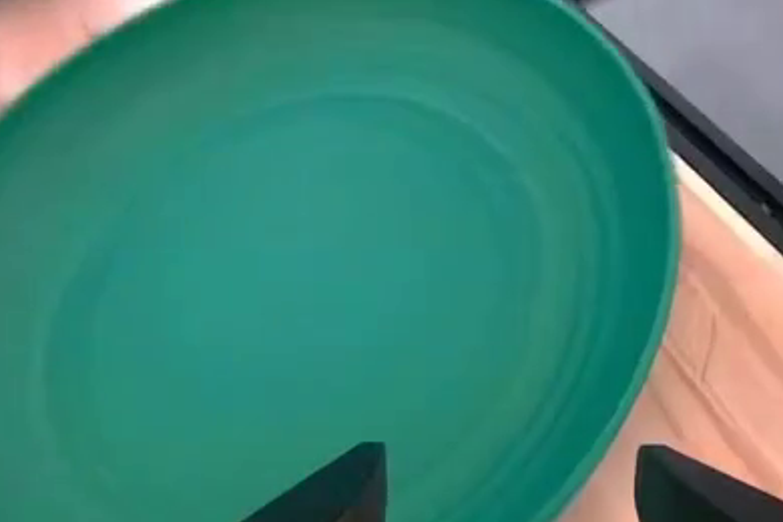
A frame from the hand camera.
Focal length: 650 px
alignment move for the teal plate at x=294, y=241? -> Shift it 7.3 centimetres left and 1.5 centimetres up.
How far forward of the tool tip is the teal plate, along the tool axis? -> Around 14.2 centimetres forward.
